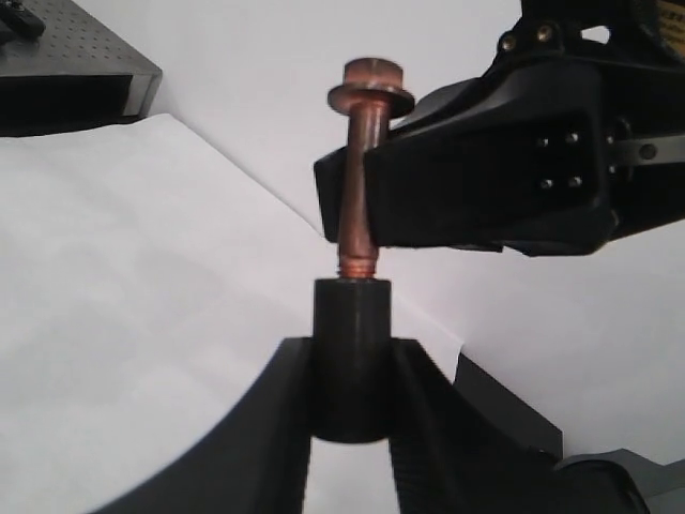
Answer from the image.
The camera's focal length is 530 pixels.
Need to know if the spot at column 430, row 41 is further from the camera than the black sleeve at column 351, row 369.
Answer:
yes
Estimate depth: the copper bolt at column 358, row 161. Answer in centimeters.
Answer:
12.1 cm
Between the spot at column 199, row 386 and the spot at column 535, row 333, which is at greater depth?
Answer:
the spot at column 535, row 333
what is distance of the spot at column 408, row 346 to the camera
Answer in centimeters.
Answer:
10.9 cm
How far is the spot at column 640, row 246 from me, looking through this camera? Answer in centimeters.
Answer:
62.6 cm
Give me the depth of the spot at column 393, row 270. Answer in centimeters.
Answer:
77.1 cm
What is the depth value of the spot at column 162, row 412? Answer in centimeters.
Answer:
43.7 cm
